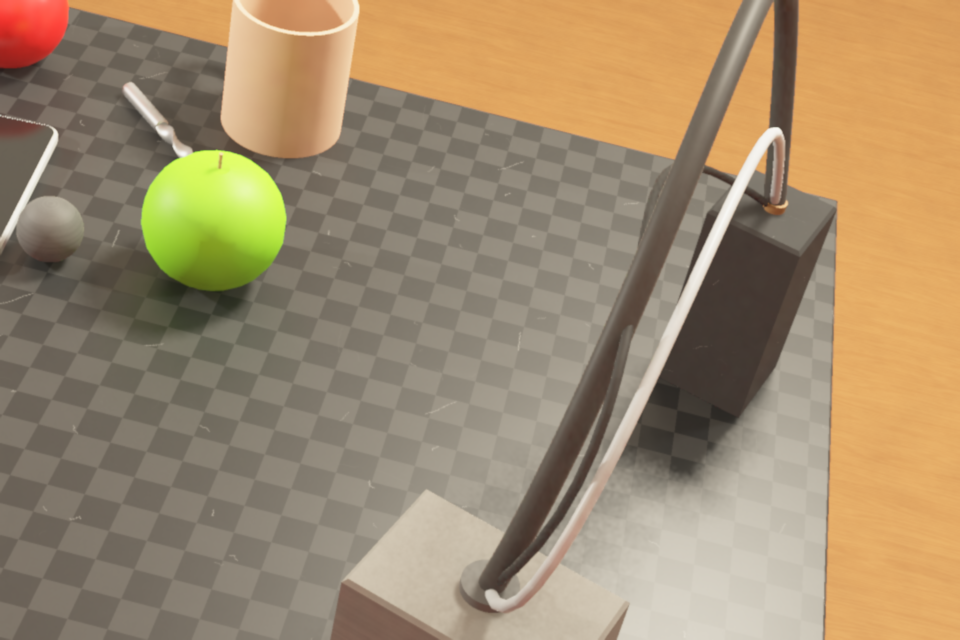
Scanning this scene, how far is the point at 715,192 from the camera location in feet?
3.969

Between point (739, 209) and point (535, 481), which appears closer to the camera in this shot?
point (535, 481)

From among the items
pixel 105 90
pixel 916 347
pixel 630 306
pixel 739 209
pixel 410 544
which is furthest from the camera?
pixel 916 347

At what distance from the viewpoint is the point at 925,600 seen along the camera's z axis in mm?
1861

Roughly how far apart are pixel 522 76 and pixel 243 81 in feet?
4.606

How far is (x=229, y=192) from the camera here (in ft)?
3.257

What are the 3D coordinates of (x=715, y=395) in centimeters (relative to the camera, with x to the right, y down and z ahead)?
(13.8, 4.4, 103.4)

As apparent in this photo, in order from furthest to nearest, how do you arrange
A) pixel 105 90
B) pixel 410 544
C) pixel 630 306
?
pixel 105 90, pixel 410 544, pixel 630 306

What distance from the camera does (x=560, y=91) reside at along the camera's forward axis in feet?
8.158

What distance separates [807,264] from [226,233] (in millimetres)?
327

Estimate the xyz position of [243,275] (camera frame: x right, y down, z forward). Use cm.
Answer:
(-13.5, -2.5, 101.1)

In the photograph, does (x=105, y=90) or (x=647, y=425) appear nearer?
(x=647, y=425)

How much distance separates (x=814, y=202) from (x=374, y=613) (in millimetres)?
376

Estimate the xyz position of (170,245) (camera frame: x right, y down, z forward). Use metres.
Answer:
(-0.174, -0.042, 0.995)

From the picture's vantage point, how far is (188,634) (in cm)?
84.7

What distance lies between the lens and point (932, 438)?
2062mm

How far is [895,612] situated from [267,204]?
1.069 metres

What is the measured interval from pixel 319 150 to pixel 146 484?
322 mm

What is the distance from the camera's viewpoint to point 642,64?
2.582 m

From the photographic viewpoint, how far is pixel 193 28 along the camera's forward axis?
8.005 feet

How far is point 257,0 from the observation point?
1150 mm

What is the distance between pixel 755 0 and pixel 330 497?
0.341 m
